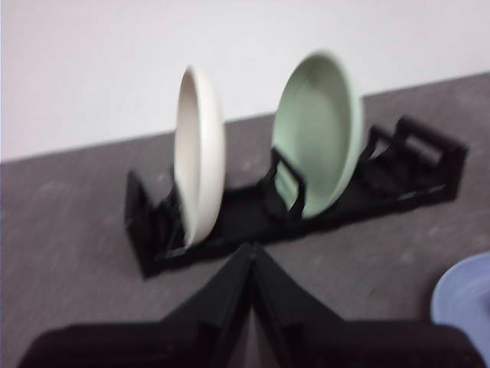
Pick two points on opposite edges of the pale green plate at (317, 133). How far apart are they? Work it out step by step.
Actual size ≈ 18.1 cm
Opposite edges: (317, 53), (317, 213)
Size in pixels = 213 − 53 = 160 px
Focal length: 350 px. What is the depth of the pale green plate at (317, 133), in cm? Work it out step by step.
Depth = focal length × actual size ÷ size in pixels = 350 × 18.1 ÷ 160 = 39.6 cm
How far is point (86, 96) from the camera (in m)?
0.663
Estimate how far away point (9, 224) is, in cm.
49.3
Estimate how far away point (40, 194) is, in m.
0.557
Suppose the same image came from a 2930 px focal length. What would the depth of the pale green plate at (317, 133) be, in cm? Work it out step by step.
Depth = focal length × actual size ÷ size in pixels = 2930 × 18.1 ÷ 160 = 331.5 cm
